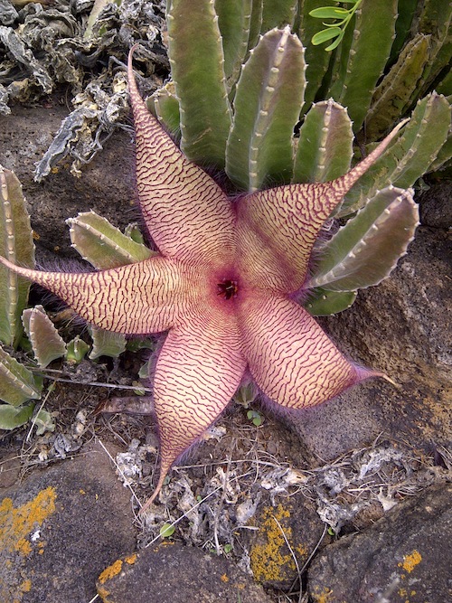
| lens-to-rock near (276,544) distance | 41.8cm. |
